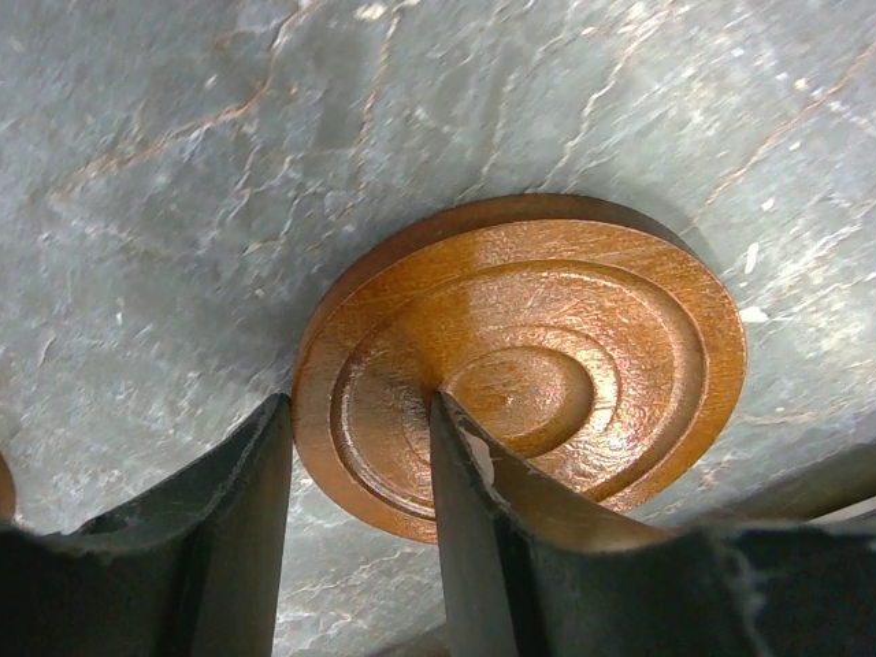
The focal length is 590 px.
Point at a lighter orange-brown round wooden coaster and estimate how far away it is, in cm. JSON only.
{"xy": [538, 307], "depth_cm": 12.8}
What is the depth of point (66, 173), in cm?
11.6
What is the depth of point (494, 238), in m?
0.12
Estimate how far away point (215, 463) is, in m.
0.10
